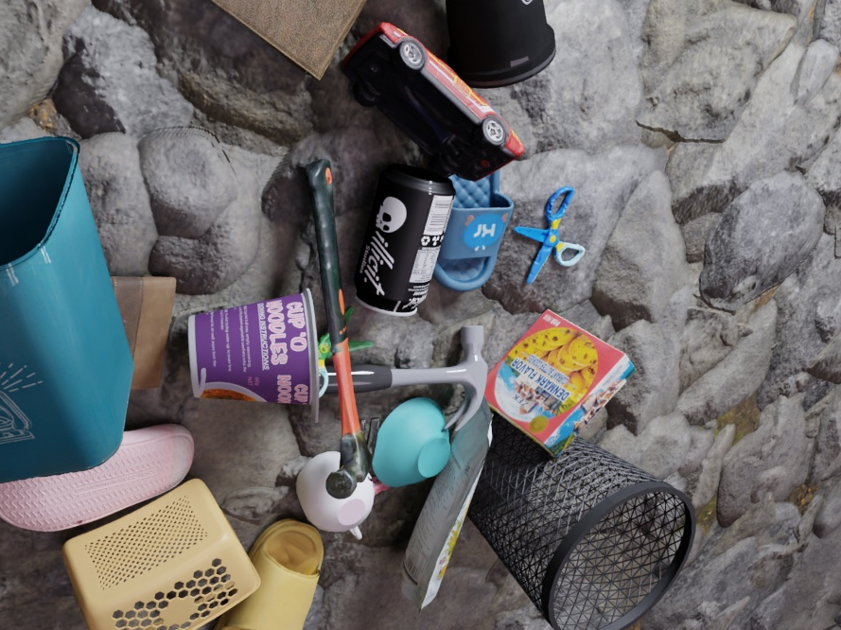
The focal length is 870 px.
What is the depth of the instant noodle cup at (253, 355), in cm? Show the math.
Edges: (311, 295), (311, 413)
Real span across the line of sight ≈ 11.8 cm
Span in pixels = 413 - 295 = 118 px
Depth = focal length · real span / span in pixels = 870 · 11.8 / 118 = 87.0 cm
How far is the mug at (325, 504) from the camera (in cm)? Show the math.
Edges: (336, 451), (336, 532)
Real span across the line of sight ≈ 9.8 cm
Span in pixels = 532 - 451 = 81 px
Depth = focal length · real span / span in pixels = 870 · 9.8 / 81 = 105.3 cm
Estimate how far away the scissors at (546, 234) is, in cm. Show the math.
Edges: (557, 189), (574, 265)
Real span across the line of sight ≈ 9.5 cm
Span in pixels = √((574 - 557)² + (265 - 189)²) = 78 px
Depth = focal length · real span / span in pixels = 870 · 9.5 / 78 = 106.0 cm
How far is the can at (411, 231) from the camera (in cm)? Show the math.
Edges: (421, 168), (384, 313)
Real span across the line of sight ≈ 15.9 cm
Span in pixels = √((421 - 384)² + (313 - 168)²) = 150 px
Depth = focal length · real span / span in pixels = 870 · 15.9 / 150 = 92.2 cm
